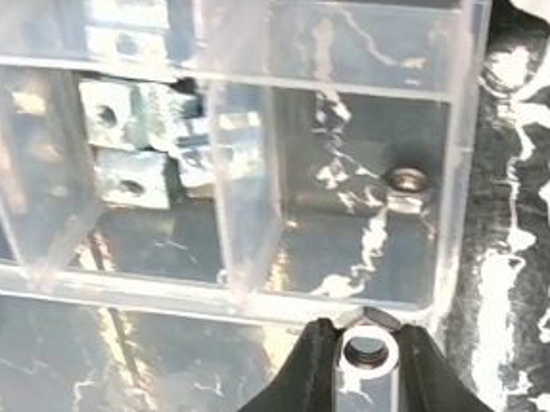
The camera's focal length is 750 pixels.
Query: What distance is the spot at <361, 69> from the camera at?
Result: 157 mm
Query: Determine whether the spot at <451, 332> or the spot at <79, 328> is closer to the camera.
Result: the spot at <451, 332>
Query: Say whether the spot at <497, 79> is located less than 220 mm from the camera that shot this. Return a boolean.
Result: true
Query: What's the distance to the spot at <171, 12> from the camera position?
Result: 179 mm
